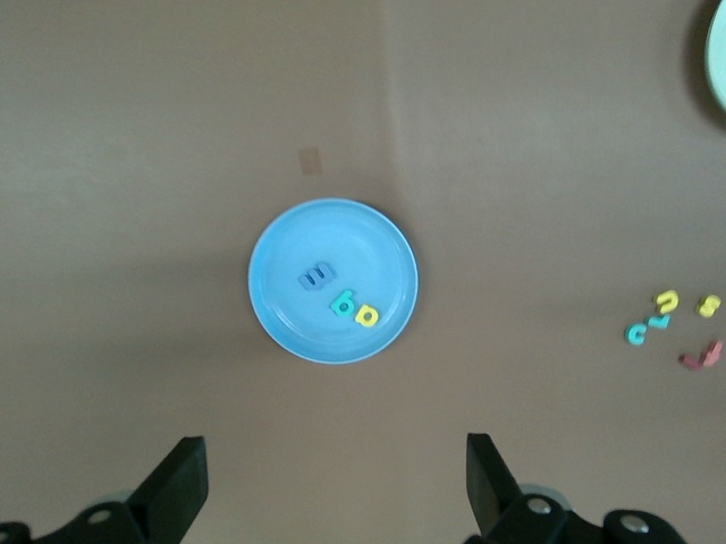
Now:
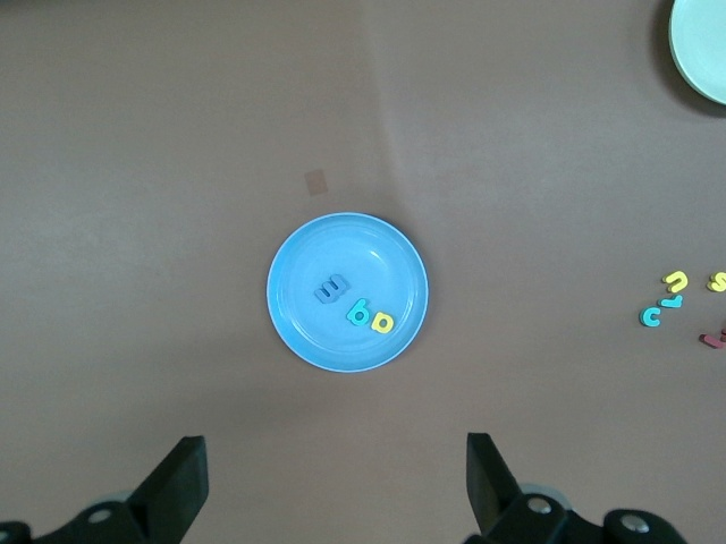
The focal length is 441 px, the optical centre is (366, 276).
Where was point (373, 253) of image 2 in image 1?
[364, 243]
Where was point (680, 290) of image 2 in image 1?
[669, 311]
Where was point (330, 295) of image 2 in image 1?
[315, 282]
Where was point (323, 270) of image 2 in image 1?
[310, 256]
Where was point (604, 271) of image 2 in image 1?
[597, 284]
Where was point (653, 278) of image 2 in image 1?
[645, 296]
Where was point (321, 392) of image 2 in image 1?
[297, 379]
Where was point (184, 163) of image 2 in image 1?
[167, 125]
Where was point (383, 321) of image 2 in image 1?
[368, 314]
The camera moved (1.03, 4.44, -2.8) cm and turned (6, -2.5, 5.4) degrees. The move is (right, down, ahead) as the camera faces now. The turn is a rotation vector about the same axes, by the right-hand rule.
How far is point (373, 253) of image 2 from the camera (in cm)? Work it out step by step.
Same point in image 1: (364, 243)
Lens distortion: small
Without the rotation = (364, 243) rotated by (-6, 2.5, -5.4) degrees = (382, 289)
Disparity in y = 289 - 253 = 36 px
Pixels from centre = 289 - 276 = 13 px
Depth = (focal length * move down - pixels from centre * move ahead) / disparity = (441 * 4.44 - 13 * (-2.8)) / 36 = (1958.04 - (-36.4)) / 36 = 1994.44 / 36 = 55.4 cm
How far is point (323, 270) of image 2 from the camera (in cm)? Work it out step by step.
Same point in image 1: (310, 256)
Lens distortion: small
Without the rotation = (310, 256) rotated by (-6, 2.5, -5.4) degrees = (330, 307)
Disparity in y = 307 - 270 = 37 px
Pixels from centre = 307 - 276 = 31 px
Depth = (focal length * move down - pixels from centre * move ahead) / disparity = (441 * 4.44 - 31 * (-2.8)) / 37 = (1958.04 - (-86.8)) / 37 = 2044.84 / 37 = 55.3 cm
